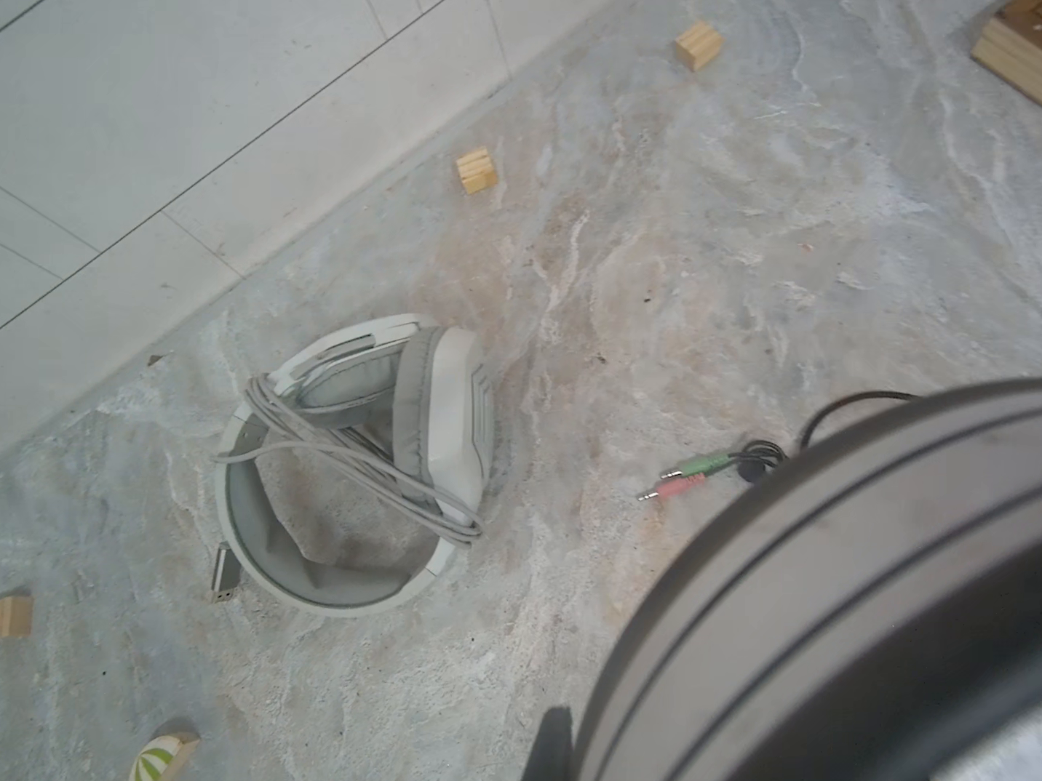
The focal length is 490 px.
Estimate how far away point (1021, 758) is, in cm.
27.3
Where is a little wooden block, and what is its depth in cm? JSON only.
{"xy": [696, 46], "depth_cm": 43.2}
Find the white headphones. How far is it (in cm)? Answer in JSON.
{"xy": [430, 392], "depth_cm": 28.6}
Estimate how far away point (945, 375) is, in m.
0.335
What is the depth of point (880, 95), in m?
0.402
